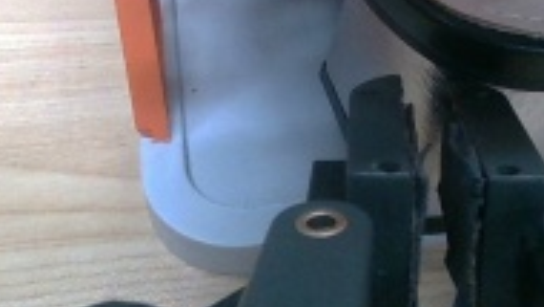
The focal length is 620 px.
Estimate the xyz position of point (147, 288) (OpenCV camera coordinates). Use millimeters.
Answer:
(-25, 28, 136)

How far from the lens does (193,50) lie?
16.4 centimetres

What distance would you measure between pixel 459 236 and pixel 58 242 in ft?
0.303

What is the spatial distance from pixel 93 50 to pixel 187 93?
3.8 cm

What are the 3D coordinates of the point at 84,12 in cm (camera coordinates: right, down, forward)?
(-5.1, -4.0, 18.6)

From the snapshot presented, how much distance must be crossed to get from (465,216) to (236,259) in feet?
0.206

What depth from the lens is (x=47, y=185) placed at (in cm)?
15.2

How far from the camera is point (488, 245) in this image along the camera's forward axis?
77 mm

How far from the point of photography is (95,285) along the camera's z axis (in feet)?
0.449

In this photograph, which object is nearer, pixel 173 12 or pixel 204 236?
pixel 204 236

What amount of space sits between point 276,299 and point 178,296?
0.244ft

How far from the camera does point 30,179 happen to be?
0.153 m

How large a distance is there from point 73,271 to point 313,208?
0.254ft

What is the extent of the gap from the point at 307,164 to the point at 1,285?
67 millimetres

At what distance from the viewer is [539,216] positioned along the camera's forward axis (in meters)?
0.075

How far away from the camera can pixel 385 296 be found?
8.1 centimetres

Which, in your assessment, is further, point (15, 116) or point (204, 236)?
point (15, 116)

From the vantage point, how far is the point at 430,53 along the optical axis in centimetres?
9.3

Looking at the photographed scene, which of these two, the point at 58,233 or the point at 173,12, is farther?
the point at 173,12

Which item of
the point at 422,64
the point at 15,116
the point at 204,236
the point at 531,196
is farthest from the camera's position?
the point at 15,116

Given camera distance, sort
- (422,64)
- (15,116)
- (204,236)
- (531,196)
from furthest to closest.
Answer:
(15,116) → (204,236) → (422,64) → (531,196)

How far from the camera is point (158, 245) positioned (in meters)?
0.142

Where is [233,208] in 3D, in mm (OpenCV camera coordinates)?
(-7, 11, 135)
